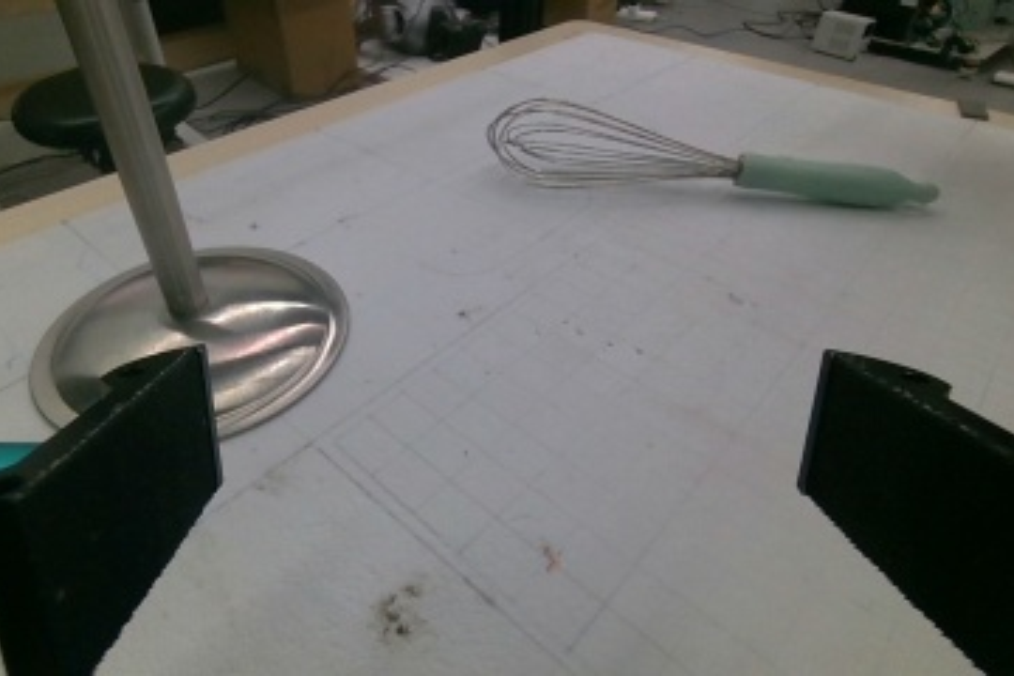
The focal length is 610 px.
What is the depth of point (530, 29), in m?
1.42
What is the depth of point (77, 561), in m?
0.06
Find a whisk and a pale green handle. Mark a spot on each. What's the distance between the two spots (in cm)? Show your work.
Whisk: pixel (561, 145), depth ≈ 47.2 cm
Pale green handle: pixel (826, 181), depth ≈ 38.9 cm
Gap in the image plane ≈ 16.2 cm
Depth gap = 47.2 - 38.9 = 8.3 cm
Total distance = √(gap in the image plane² + depth gap²) = √(16.2² + 8.3²) = 18.2 cm
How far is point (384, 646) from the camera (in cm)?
19.1
